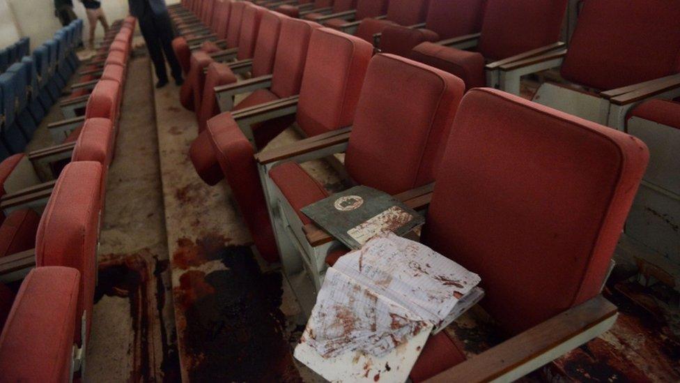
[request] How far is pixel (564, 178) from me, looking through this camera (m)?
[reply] ~1.09 metres
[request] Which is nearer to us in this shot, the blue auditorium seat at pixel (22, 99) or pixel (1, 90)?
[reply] Pixel (1, 90)
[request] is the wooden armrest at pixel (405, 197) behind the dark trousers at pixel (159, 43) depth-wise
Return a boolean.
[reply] False
